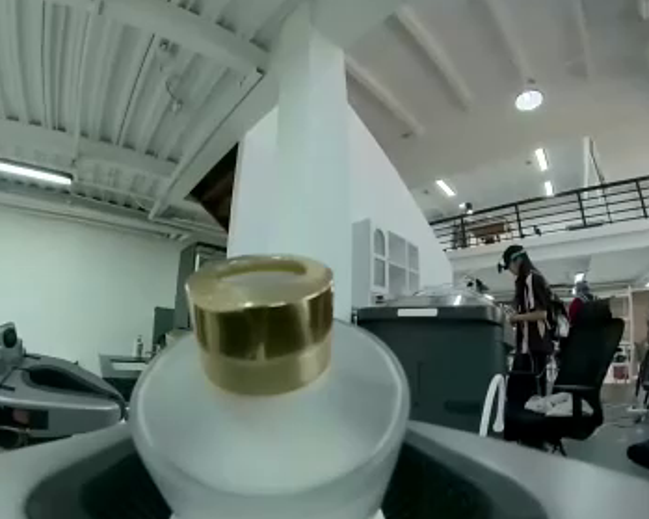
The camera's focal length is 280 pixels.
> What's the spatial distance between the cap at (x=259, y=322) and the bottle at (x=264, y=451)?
The distance is about 3 cm.
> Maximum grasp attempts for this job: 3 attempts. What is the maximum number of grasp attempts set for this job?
3 attempts
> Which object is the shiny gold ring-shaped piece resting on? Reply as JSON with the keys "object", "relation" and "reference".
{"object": "shiny gold ring-shaped piece", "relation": "on", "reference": "frosted white container"}
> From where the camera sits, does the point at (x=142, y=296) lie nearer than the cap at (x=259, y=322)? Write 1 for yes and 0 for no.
0
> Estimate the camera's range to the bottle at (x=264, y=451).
Depth: 6 cm.
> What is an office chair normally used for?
It is normally used for sitting on, usually while working at a desk.
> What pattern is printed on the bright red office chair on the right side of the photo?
The office chair on the right is black, not bright red.
